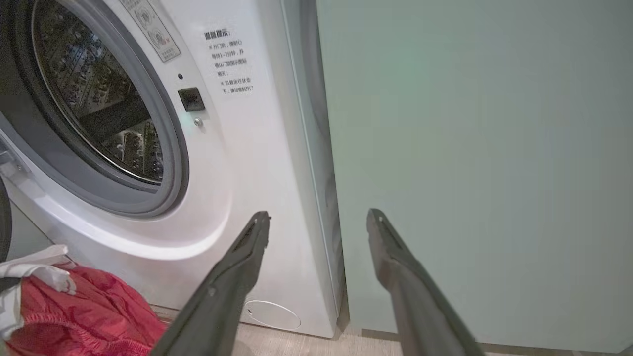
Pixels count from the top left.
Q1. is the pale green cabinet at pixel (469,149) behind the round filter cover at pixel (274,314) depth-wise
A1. no

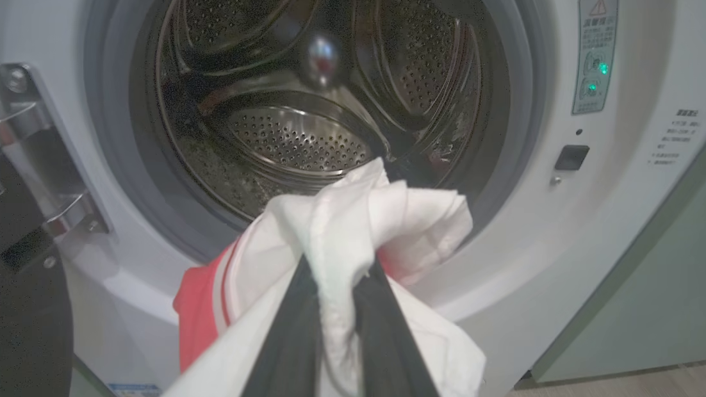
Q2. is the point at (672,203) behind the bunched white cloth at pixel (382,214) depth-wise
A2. yes

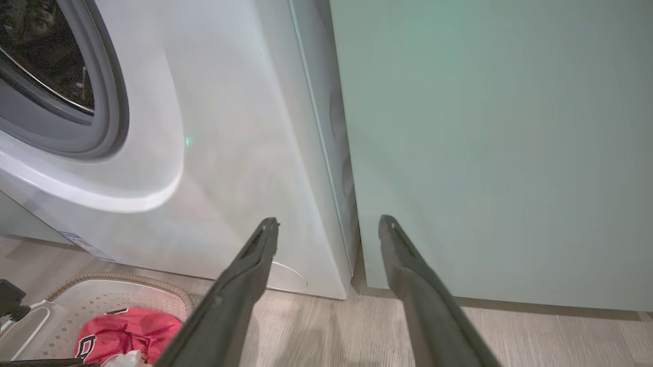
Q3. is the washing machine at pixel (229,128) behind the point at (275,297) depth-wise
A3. no

